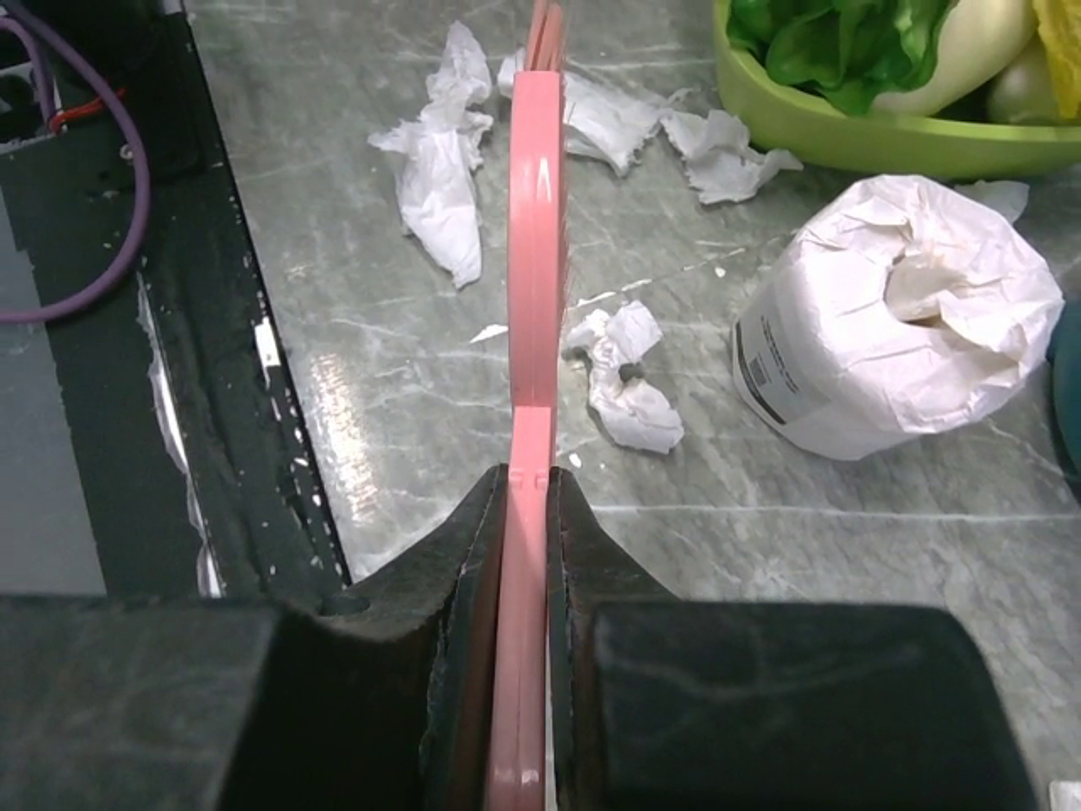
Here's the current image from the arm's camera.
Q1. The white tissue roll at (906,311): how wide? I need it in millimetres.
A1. 139

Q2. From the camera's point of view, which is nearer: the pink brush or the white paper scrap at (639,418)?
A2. pink brush

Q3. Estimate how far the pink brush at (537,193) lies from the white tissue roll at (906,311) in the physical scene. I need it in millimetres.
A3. 228

